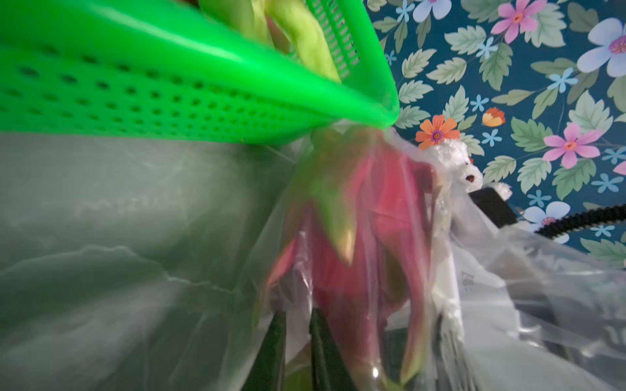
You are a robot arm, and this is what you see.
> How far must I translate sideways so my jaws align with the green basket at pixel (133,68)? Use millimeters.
Left by 53mm.
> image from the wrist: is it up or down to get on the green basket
Up.
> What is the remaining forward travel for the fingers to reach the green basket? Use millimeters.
16mm.
